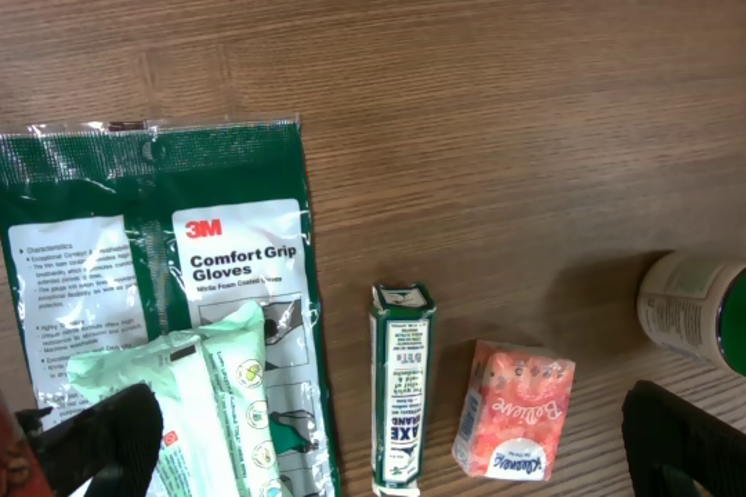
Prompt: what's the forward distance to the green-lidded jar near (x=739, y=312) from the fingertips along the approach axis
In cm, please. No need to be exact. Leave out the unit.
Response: 12

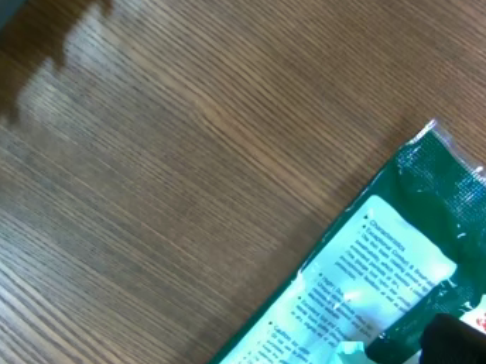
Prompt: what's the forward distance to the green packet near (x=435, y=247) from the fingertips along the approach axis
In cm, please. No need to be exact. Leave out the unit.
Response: 11

